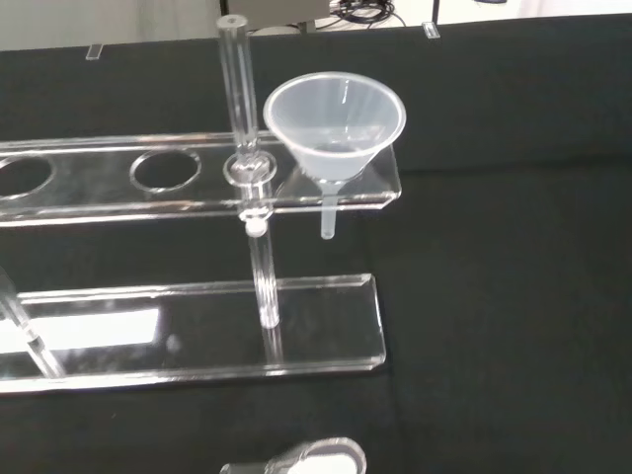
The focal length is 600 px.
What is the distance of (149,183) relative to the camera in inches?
16.22

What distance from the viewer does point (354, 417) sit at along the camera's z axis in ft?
1.579

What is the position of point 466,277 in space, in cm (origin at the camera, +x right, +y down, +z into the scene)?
(14.2, 3.8, 58.0)

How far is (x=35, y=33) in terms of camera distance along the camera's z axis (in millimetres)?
1435

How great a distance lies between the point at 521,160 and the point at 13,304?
544mm

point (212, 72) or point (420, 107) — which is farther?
point (212, 72)

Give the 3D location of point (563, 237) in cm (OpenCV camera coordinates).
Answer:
(24.8, -0.1, 61.6)

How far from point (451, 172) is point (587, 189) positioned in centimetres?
14.6

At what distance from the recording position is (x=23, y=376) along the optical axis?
19.99 inches

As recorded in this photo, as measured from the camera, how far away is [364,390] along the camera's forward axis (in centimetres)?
49.7

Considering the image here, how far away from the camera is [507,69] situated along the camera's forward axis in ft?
2.751

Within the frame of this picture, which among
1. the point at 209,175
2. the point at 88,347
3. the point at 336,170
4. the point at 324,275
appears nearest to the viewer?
the point at 336,170

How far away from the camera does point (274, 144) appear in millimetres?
416

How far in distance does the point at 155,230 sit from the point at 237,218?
8.5cm

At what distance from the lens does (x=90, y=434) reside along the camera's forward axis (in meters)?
0.474

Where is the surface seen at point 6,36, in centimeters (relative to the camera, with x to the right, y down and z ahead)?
(-72.9, -47.3, 142.0)

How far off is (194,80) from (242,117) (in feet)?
1.592

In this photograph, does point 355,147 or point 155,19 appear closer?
point 355,147

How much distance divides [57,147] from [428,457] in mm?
352

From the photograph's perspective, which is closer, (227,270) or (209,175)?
(209,175)

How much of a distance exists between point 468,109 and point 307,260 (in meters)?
0.327

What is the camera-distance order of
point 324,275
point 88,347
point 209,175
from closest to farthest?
1. point 209,175
2. point 88,347
3. point 324,275

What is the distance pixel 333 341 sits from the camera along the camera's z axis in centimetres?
52.8
